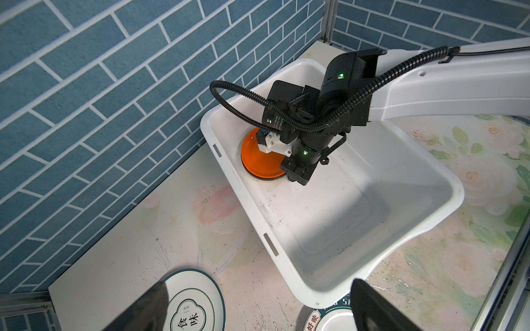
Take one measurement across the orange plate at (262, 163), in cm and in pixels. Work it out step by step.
Real size ≈ 13.4 cm
Edge pixels: (244, 139), (279, 177)
Size in the image = √((279 - 244)² + (177 - 139)²) = 52 px
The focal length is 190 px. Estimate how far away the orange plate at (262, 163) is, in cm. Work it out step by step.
Distance = focal length · real size / size in the image = 190 · 13.4 / 52 = 49.0 cm
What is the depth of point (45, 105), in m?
0.30
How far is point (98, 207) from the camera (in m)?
0.47
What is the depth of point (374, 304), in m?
0.07
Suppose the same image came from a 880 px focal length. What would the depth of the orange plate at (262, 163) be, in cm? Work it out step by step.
Distance = focal length · real size / size in the image = 880 · 13.4 / 52 = 226.8 cm
